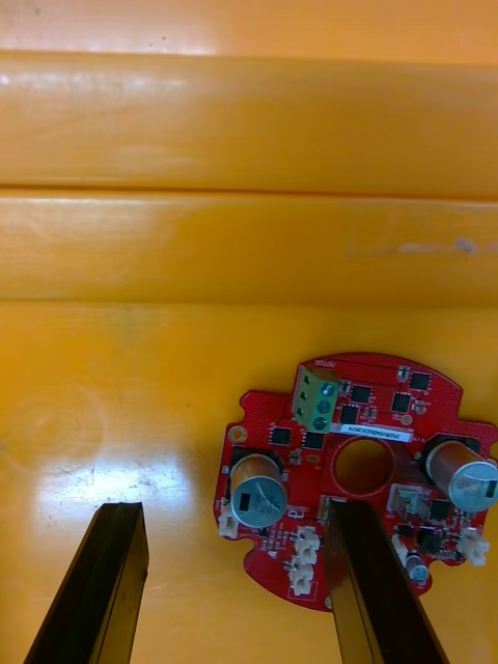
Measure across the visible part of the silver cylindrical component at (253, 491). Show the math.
Physical span ≈ 1.5 cm
Edges: (231, 496), (282, 486)
Apparent span = sqrt((282 - 231)^2 + (496 - 486)^2) = 52 px
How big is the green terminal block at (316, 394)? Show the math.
Physical span ≈ 1.8 cm
Edges: (309, 431), (321, 370)
Apparent span = sqrt((321 - 309)^2 + (431 - 370)^2) = 62 px
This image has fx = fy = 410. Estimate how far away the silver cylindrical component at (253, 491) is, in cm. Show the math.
Depth = focal length * physical span / apparent span = 410 * 1.5 / 52 = 11.8 cm
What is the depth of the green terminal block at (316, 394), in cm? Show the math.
Depth = focal length * physical span / apparent span = 410 * 1.8 / 62 = 11.9 cm
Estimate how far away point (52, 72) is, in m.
0.105
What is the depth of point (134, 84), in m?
0.106
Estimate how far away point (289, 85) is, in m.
0.107
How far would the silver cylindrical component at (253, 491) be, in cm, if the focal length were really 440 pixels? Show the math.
Depth = focal length * physical span / apparent span = 440 * 1.5 / 52 = 12.7 cm
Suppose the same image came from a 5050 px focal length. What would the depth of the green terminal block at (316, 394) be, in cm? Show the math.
Depth = focal length * physical span / apparent span = 5050 * 1.8 / 62 = 146.6 cm
